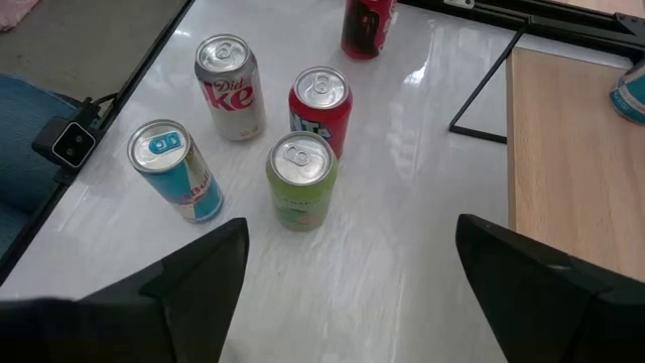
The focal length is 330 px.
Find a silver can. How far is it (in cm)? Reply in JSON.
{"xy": [227, 72], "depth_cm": 32.3}
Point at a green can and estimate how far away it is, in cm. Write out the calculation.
Location: (300, 161)
Opposite edges: (269, 180), (335, 180)
Apparent size = 335 - 269 = 66 px
Actual size: about 5.9 cm
Depth = focal length * actual size / apparent size = 330 * 5.9 / 66 = 29.5 cm
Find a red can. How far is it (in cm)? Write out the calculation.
Location: (320, 92)
Opposite edges: (289, 103), (349, 115)
Apparent size = sqrt((349 - 289)^2 + (115 - 103)^2) = 61 px
Actual size: about 6.0 cm
Depth = focal length * actual size / apparent size = 330 * 6.0 / 61 = 32.5 cm
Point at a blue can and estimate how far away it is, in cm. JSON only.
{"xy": [164, 155], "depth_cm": 26.8}
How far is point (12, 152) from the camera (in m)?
0.489
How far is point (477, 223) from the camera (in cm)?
9.5
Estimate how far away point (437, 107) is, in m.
0.480
